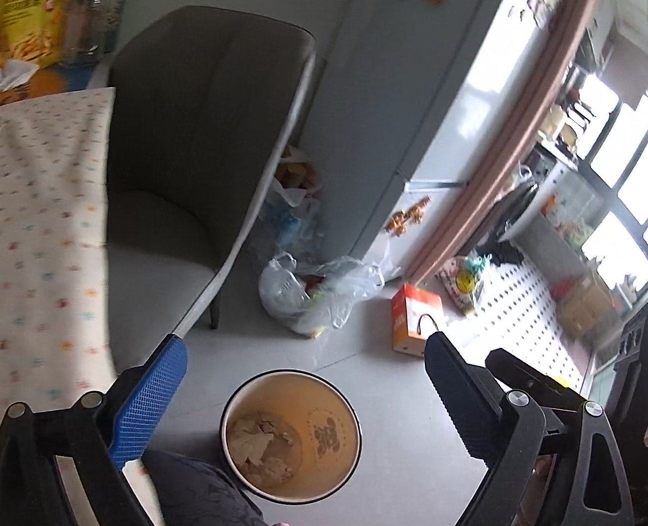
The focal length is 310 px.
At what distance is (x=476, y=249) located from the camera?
1.739m

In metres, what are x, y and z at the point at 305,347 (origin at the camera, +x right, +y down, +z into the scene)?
(-0.061, 0.294, 1.041)

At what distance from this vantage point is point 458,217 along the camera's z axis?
3.835 ft

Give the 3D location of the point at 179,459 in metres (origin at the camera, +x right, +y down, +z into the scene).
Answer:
(-0.169, 0.242, 0.286)

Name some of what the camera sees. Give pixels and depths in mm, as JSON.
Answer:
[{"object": "floor", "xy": [383, 381], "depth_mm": 1061}]

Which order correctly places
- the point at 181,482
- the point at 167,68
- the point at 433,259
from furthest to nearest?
the point at 433,259 > the point at 167,68 > the point at 181,482

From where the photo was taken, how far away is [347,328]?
1165mm

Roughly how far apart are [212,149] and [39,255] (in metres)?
0.471

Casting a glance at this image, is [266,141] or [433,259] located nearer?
[266,141]

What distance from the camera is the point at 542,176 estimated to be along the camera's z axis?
143.3 cm

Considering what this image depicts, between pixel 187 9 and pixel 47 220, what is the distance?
2.037ft

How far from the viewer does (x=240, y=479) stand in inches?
14.31

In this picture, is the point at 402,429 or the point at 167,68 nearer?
the point at 167,68

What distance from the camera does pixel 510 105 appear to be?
82.5cm

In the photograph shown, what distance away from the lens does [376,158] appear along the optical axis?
90.8 cm

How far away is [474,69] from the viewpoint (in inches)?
23.58

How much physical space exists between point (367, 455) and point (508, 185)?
1301mm

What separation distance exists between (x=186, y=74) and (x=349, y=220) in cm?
71.0
